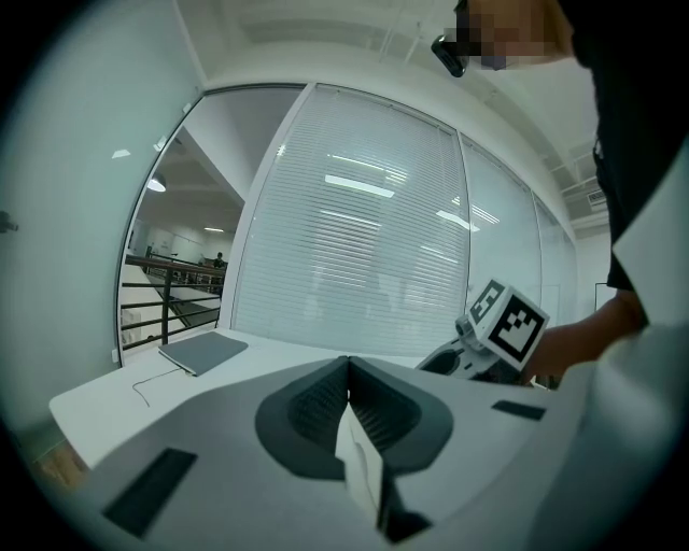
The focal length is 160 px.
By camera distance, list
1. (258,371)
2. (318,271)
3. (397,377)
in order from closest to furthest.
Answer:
(397,377)
(258,371)
(318,271)

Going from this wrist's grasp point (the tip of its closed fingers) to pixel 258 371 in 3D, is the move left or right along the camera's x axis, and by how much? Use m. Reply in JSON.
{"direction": "left", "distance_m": 0.215}

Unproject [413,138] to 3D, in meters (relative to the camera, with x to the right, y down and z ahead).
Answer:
(0.416, -0.828, 0.752)

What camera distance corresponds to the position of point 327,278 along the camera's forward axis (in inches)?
25.03

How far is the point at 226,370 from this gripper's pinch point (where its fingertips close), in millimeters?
371

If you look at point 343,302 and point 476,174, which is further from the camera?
point 476,174

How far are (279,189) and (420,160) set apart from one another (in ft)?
2.492

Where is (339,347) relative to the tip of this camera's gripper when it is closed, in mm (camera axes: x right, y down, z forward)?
(-26, 232, 513)

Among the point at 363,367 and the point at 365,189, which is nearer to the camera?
the point at 363,367

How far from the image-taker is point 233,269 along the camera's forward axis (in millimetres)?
568

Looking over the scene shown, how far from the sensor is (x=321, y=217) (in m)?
0.646

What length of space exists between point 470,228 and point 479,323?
85.7cm

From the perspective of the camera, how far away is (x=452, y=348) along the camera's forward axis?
207mm

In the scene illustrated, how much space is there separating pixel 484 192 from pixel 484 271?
1.831 feet

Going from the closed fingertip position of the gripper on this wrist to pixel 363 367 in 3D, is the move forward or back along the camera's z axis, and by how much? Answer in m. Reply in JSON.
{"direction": "back", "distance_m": 0.020}

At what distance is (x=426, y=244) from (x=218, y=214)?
442.7cm

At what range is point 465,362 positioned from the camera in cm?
16.0

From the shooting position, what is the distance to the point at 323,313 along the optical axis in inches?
24.60

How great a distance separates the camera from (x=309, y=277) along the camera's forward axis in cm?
62.6

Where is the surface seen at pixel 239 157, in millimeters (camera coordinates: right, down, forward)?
(-1405, -1602, 1669)

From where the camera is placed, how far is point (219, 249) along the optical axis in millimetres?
3162

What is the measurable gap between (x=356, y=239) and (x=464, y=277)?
58.8 centimetres

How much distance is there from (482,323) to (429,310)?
595mm

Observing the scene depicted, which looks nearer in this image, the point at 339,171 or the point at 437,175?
the point at 339,171

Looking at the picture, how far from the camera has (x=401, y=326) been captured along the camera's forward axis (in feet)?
2.177

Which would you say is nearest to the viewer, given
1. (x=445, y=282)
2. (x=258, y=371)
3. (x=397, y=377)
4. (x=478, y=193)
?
(x=397, y=377)

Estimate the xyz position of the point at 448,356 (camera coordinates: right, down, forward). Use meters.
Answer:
(0.156, 0.120, 0.204)
